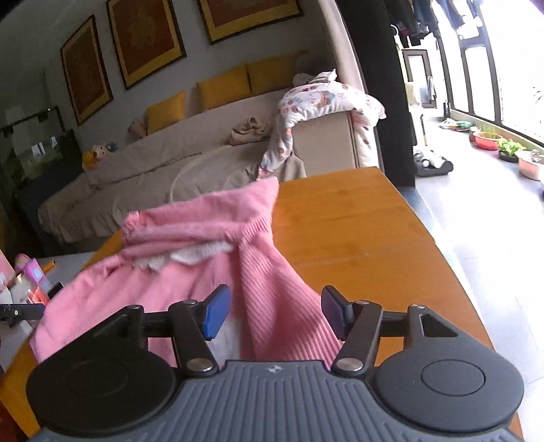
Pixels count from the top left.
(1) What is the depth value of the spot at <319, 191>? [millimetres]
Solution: The camera is 407 millimetres from the spot at <319, 191>.
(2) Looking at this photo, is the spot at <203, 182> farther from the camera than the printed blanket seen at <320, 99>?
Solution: yes
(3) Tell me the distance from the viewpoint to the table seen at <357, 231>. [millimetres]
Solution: Depth: 285 millimetres.
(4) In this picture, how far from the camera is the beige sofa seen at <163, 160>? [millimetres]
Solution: It's 1725 millimetres away.
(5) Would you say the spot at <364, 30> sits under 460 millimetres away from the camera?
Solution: no
